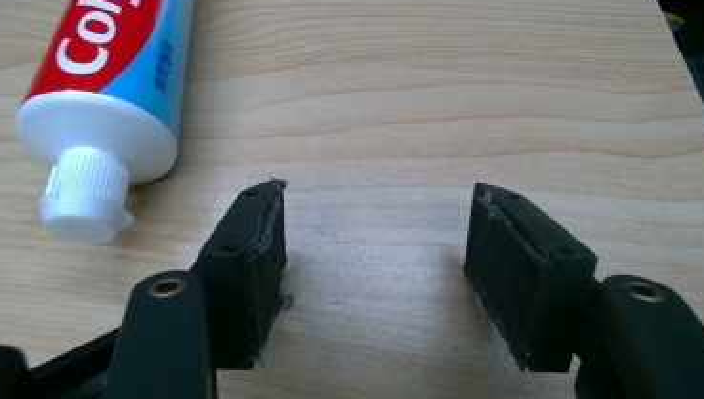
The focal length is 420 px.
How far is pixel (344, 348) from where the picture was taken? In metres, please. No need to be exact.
Approximately 0.10 metres.
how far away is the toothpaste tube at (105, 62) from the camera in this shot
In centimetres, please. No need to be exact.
Approximately 10 centimetres.
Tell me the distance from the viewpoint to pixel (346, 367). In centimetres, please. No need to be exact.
Approximately 10 centimetres.
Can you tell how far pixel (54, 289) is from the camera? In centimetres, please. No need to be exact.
Approximately 11 centimetres.
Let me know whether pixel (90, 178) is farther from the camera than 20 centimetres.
Nope.
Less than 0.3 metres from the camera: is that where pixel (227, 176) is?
Yep.
